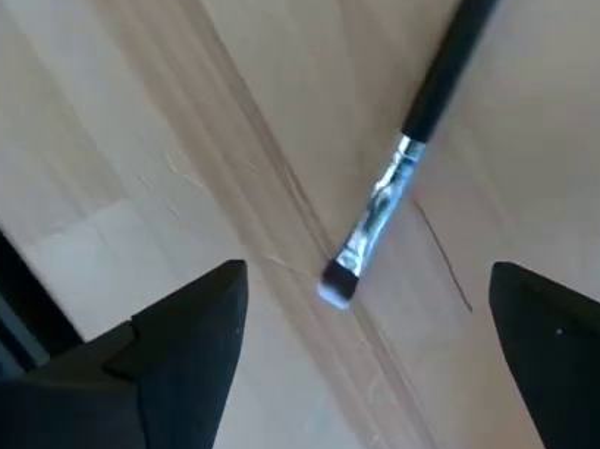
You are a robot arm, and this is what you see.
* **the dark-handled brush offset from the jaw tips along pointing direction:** 22 mm.
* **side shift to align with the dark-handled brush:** 6 mm left.
